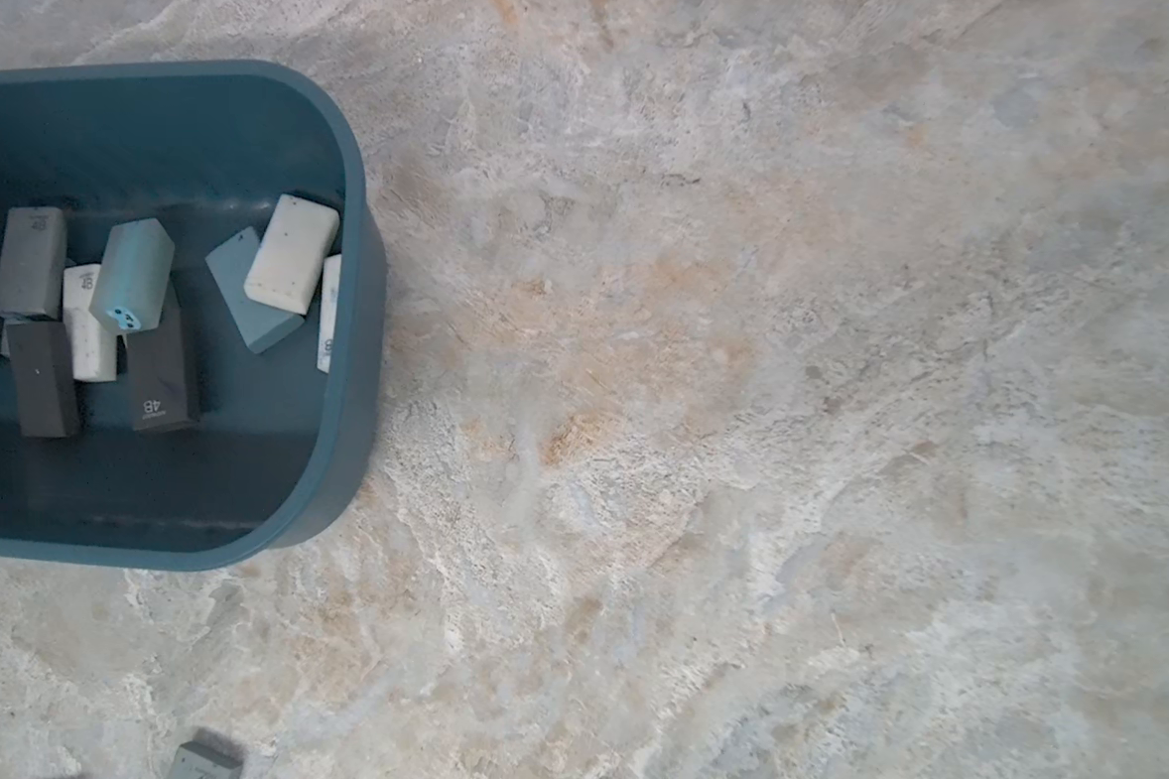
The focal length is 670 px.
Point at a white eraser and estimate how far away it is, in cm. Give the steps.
Location: (300, 232)
Endpoints: (273, 306), (309, 201)
Size in pixels = sqrt((309 - 273)^2 + (306 - 201)^2) = 111 px
Physical size ≈ 4.5 cm
Depth = focal length * physical size / size in pixels = 670 * 4.5 / 111 = 27.2 cm
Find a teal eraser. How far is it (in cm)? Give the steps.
Location: (134, 274)
Endpoints: (120, 332), (149, 219)
Size in pixels = sqrt((149 - 120)^2 + (332 - 219)^2) = 117 px
Physical size ≈ 4.7 cm
Depth = focal length * physical size / size in pixels = 670 * 4.7 / 117 = 26.9 cm
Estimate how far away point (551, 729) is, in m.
0.249
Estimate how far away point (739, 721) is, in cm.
24.0
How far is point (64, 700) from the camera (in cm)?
28.3
